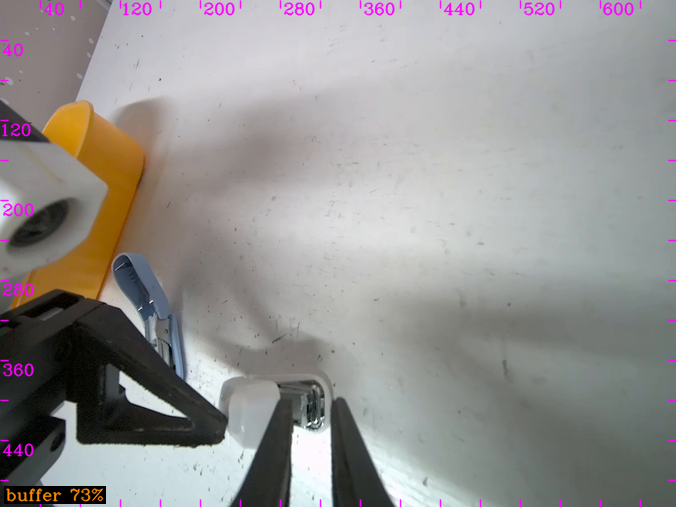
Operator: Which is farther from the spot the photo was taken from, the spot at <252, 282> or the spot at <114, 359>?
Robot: The spot at <252, 282>
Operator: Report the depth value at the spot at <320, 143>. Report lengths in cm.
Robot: 20.2cm
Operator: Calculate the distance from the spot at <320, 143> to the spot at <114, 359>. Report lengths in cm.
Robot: 16.9cm
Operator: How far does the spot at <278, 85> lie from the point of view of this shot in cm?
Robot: 23.8cm
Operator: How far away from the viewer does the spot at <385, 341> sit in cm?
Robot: 15.2cm
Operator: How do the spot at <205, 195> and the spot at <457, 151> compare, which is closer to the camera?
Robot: The spot at <457, 151>
